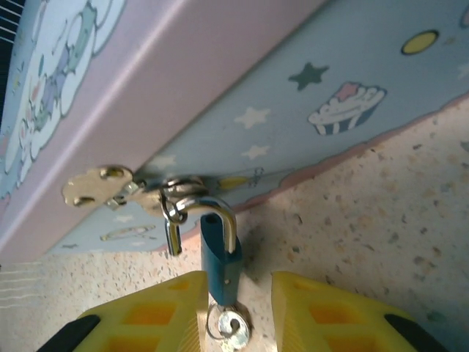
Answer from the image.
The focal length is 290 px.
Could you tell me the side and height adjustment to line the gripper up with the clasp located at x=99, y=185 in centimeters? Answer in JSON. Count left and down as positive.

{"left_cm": 3.3, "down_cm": -4.1}

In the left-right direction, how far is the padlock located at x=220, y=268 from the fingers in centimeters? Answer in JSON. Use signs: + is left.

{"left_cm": 0.6}

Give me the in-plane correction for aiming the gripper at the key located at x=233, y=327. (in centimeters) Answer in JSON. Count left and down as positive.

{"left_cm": 0.2, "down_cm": 3.1}

